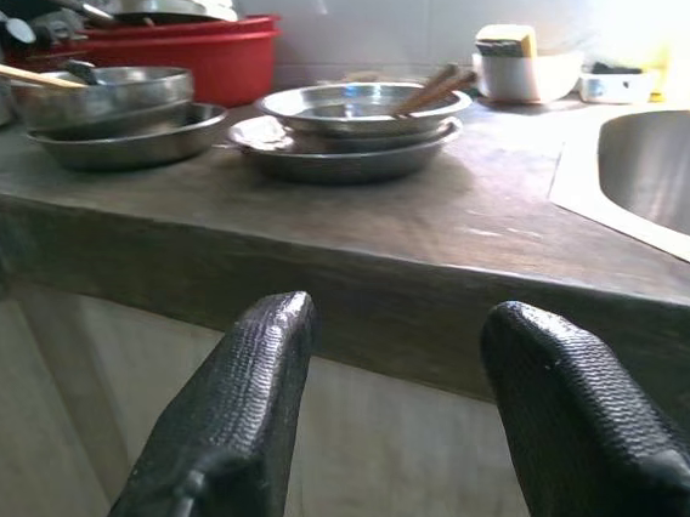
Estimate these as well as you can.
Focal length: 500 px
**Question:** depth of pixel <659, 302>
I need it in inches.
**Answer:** about 7.9 inches

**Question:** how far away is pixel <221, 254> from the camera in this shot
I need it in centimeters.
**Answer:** about 30.1 centimeters

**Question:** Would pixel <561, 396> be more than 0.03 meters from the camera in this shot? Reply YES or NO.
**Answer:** YES

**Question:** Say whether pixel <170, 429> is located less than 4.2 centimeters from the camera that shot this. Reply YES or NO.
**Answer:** NO

